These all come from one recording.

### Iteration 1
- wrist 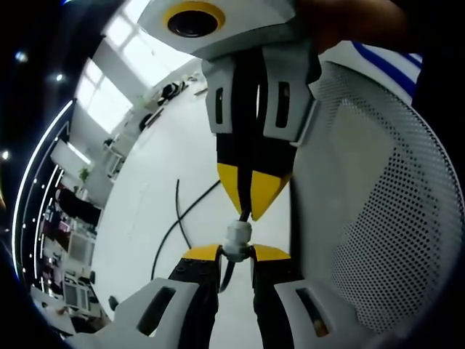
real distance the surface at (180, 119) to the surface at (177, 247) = 67.9 centimetres.
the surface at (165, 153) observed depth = 63.9 centimetres.

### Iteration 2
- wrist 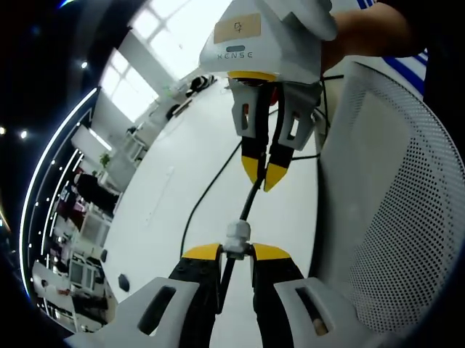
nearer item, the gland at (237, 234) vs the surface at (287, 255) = The surface at (287, 255).
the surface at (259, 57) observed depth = 4.9 centimetres.
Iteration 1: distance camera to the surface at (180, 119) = 78.1 centimetres.
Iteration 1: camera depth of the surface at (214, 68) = 9.0 centimetres.
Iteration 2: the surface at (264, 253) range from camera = 8.7 centimetres.
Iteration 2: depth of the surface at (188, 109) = 111.0 centimetres.
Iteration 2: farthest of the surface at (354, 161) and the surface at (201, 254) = The surface at (354, 161).
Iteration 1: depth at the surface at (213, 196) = 37.4 centimetres.
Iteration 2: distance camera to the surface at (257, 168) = 15.9 centimetres.
